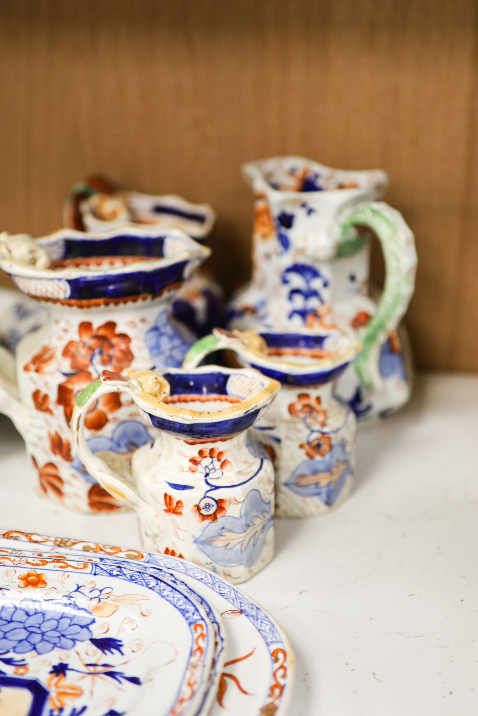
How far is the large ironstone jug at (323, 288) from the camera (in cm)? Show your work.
Edges: (357, 171), (359, 420)
Actual size ≈ 24.7 cm
Size in pixels = √((359 - 357)² + (420 - 171)²) = 249 px
Focal length ≈ 720 px
Depth = focal length × actual size / size in pixels = 720 × 24.7 / 249 = 71.4 cm
